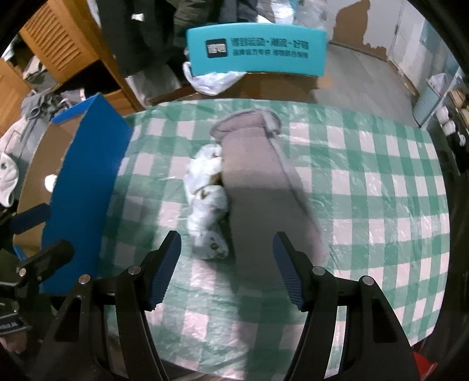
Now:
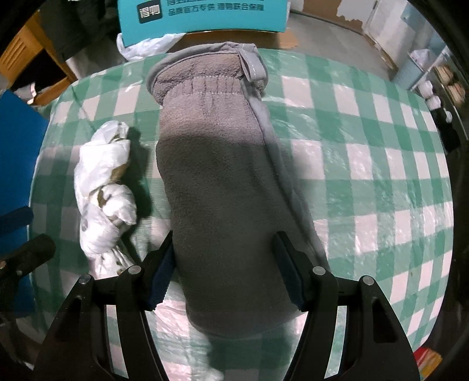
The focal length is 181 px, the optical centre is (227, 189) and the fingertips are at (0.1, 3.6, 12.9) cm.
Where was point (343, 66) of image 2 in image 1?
[366, 115]
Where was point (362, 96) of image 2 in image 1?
[378, 138]
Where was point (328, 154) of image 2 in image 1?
[353, 179]
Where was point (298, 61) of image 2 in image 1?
[337, 115]
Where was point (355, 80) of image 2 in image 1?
[373, 126]
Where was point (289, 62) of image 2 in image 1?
[331, 115]
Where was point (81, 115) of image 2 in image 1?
[179, 133]
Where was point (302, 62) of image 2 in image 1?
[339, 116]
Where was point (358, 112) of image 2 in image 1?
[374, 150]
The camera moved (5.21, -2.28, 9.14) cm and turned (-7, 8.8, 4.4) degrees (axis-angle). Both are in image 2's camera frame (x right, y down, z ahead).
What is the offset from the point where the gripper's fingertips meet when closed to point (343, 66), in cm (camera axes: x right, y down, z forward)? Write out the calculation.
Match in image 1: (366, 115)
Lens distortion: too large to triangulate
Depth by eye ≈ 14.3 cm
Right of the camera ≈ 13.8 cm
Down from the camera ≈ -14.6 cm
Offset = (right, down, depth) − fingertips = (13.8, -14.6, 14.3) − (0.1, 3.6, 12.9) = (13.7, -18.2, 1.4) cm
Between the fingers? no
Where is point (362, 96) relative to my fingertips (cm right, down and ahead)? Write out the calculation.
Match in image 1: (378, 138)
Lens distortion: too large to triangulate
Depth by eye ≈ 14.4 cm
Right of the camera ≈ 15.7 cm
Down from the camera ≈ -10.7 cm
Offset = (right, down, depth) − fingertips = (15.7, -10.7, 14.4) − (0.1, 3.6, 12.9) = (15.6, -14.3, 1.5) cm
Between the fingers? no
